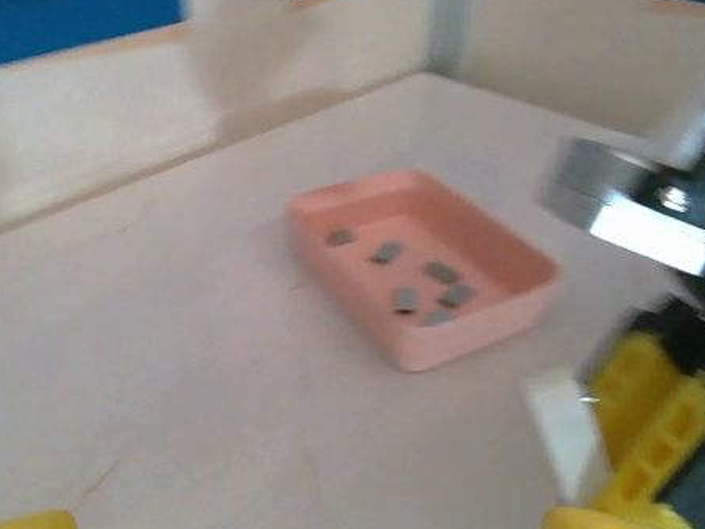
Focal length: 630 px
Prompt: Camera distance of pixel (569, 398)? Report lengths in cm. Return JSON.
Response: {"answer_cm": 19.0}

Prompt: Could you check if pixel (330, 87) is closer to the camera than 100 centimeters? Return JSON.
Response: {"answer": true}

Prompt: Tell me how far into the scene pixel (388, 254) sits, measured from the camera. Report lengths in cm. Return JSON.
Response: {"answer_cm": 50.0}

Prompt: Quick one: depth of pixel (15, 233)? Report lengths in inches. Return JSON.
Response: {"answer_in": 20.1}

